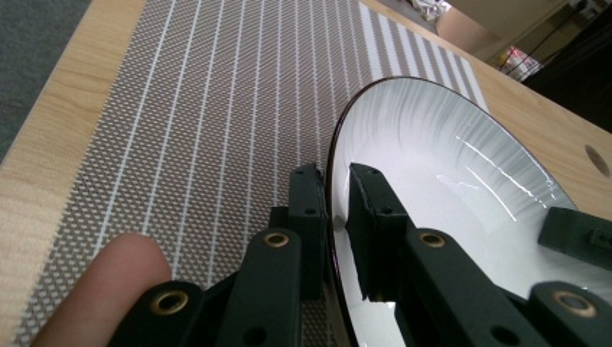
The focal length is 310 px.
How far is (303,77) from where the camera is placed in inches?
7.64

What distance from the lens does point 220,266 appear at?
120mm

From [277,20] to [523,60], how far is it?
204.3cm

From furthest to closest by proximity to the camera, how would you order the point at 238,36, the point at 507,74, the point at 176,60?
the point at 507,74 > the point at 238,36 > the point at 176,60

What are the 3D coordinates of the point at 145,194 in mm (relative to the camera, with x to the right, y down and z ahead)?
(-62, 8, 119)

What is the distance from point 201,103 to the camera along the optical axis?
0.491 ft

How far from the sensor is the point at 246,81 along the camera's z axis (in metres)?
0.170

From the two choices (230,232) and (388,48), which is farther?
(388,48)

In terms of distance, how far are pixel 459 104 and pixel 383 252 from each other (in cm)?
14.2

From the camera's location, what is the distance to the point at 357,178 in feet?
0.314

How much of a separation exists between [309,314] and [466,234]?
0.116 metres

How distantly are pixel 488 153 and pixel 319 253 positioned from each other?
6.30 inches

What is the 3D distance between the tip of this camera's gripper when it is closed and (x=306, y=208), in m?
0.034

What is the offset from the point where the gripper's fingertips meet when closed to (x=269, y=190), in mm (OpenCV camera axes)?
(-27, 0, 33)

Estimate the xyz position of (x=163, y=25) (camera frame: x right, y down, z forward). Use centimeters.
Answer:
(-7.3, -7.6, 16.0)

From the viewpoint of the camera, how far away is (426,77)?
0.902 ft

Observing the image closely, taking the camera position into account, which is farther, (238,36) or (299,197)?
(238,36)

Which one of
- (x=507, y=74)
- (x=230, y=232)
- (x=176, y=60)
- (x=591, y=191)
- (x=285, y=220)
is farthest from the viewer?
(x=507, y=74)

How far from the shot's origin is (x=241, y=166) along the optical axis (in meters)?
0.145

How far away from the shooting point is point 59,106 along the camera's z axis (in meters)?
0.119

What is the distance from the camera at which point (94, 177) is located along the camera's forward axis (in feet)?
0.372

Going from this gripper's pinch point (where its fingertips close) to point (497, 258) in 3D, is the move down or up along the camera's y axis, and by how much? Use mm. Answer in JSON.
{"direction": "down", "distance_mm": 42}

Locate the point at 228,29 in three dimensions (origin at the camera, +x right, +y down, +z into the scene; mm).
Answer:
(-45, -84, 181)

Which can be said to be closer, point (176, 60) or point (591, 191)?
point (176, 60)

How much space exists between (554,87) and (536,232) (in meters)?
1.451

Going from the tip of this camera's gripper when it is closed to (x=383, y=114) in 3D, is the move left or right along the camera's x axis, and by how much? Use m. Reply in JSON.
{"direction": "right", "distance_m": 0.032}

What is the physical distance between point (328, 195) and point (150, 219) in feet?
0.230
